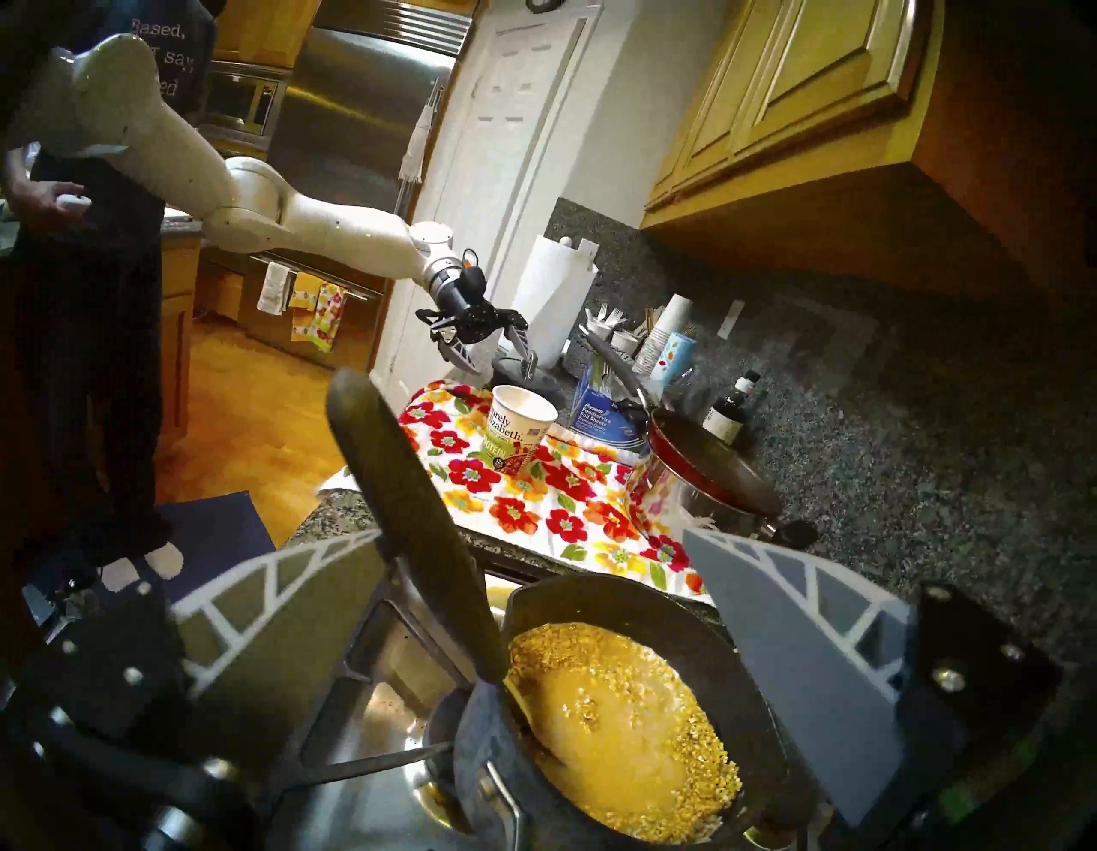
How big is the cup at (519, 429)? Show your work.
True span ~ 12.0 cm
Edges: (511, 474), (527, 390)
Apparent span = sqrt((527 - 511)**2 + (474 - 390)**2) = 86 px
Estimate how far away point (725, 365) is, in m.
1.076
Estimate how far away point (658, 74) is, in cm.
129.2
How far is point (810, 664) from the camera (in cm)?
6.3
